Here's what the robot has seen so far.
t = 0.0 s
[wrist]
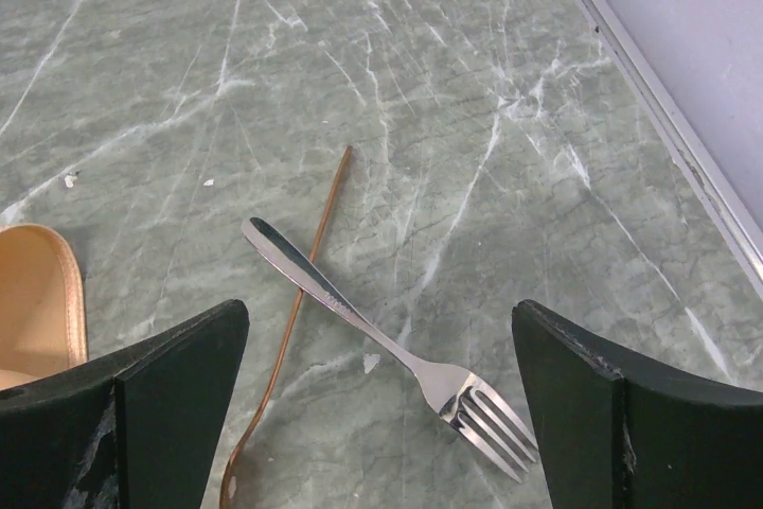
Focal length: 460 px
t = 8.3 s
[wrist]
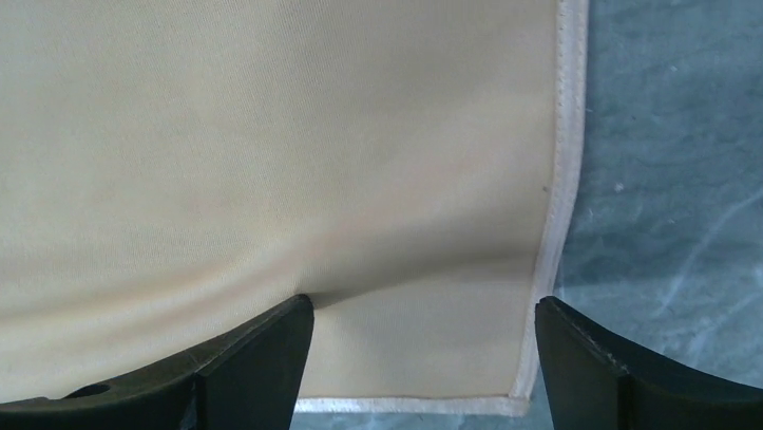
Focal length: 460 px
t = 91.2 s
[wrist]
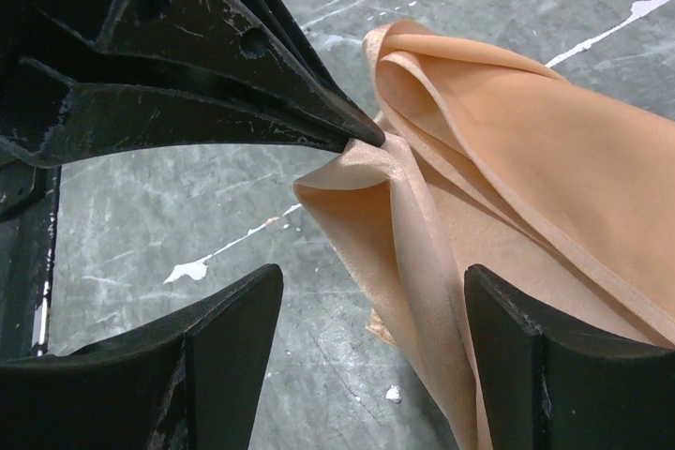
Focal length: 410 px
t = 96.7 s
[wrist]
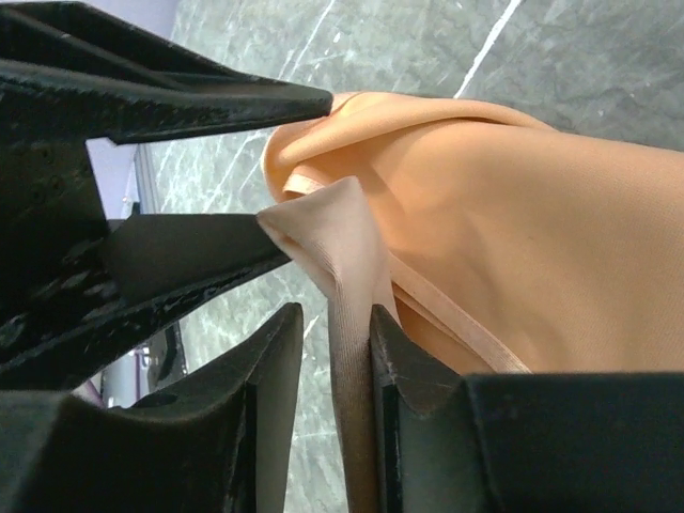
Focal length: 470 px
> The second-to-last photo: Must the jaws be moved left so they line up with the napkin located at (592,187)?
No.
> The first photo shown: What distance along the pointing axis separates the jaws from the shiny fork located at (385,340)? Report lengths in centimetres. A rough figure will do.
2 centimetres.
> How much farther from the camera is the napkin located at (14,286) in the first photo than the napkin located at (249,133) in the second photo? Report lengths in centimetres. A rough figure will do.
7 centimetres.
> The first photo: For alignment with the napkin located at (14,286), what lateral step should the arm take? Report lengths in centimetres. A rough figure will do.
Left 17 centimetres.
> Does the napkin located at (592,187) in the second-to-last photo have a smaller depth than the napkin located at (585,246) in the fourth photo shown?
No.
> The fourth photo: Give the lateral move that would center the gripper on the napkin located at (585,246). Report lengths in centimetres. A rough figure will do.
Right 6 centimetres.
